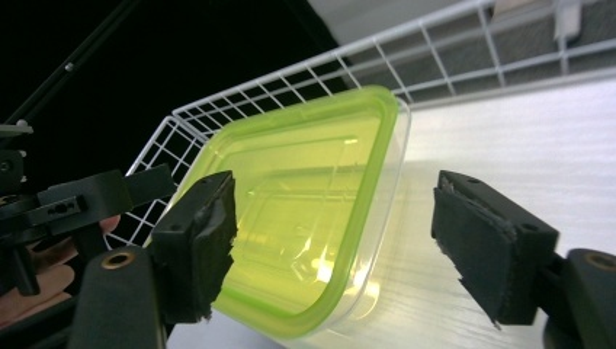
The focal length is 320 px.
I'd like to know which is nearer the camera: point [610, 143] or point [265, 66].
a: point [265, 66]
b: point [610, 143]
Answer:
b: point [610, 143]
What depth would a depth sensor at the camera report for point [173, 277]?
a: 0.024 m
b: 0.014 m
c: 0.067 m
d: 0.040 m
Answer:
c: 0.067 m
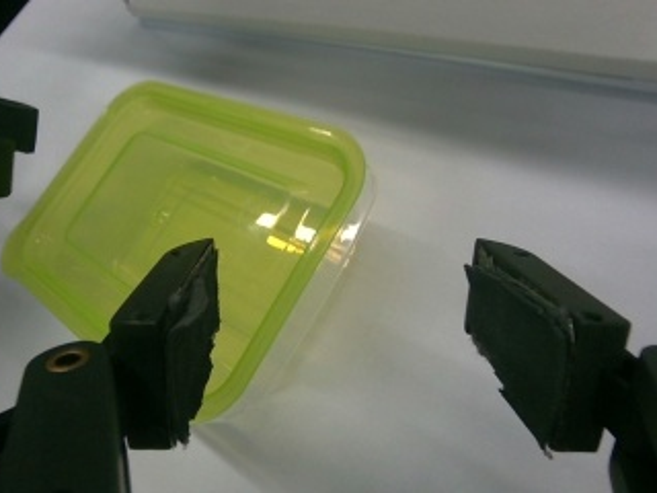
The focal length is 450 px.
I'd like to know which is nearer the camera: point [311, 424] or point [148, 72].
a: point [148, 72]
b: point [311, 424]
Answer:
b: point [311, 424]
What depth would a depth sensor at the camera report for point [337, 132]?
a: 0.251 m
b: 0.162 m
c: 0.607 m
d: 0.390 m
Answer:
b: 0.162 m
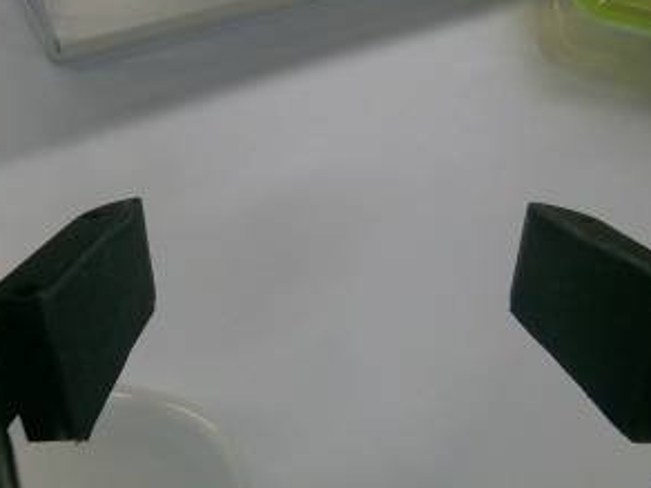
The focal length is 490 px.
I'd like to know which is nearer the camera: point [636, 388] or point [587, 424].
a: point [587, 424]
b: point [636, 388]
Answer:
b: point [636, 388]
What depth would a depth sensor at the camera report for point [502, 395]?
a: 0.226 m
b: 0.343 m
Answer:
a: 0.226 m
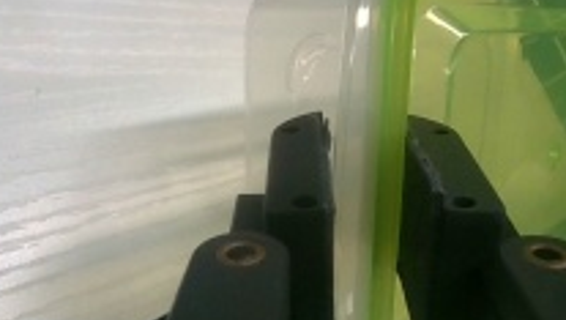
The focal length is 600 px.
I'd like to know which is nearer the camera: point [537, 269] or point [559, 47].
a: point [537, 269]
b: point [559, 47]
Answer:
a: point [537, 269]
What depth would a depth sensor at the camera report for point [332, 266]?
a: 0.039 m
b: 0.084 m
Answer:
b: 0.084 m
